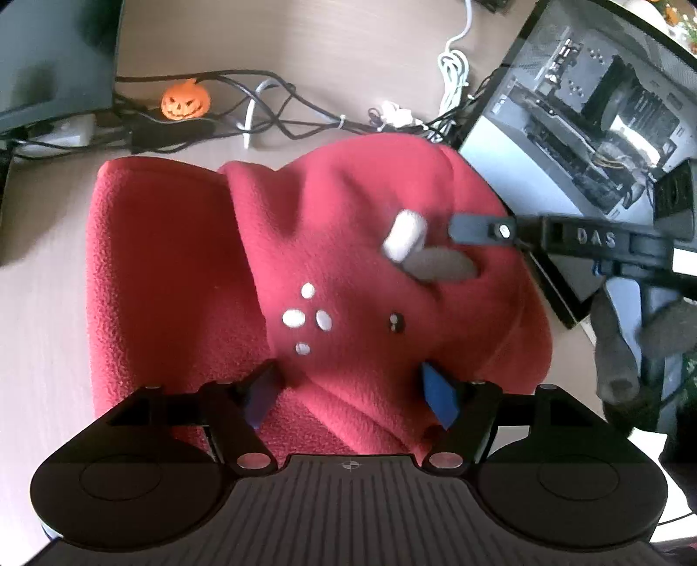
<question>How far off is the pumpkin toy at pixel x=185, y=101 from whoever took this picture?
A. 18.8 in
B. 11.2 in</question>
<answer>B. 11.2 in</answer>
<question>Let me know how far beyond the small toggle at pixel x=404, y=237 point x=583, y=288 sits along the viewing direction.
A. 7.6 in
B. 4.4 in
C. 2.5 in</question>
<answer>A. 7.6 in</answer>
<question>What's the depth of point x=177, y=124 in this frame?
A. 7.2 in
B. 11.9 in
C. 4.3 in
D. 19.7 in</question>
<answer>B. 11.9 in</answer>
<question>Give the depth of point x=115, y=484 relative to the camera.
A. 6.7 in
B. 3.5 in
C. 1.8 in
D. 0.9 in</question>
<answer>C. 1.8 in</answer>
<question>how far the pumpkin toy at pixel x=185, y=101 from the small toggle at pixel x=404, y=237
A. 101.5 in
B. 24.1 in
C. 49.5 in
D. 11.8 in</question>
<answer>D. 11.8 in</answer>
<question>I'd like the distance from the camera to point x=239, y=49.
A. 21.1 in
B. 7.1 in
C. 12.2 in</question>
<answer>C. 12.2 in</answer>
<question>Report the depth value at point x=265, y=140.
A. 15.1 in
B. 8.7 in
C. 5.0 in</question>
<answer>A. 15.1 in</answer>
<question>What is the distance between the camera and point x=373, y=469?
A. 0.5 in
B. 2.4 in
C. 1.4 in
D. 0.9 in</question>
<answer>B. 2.4 in</answer>
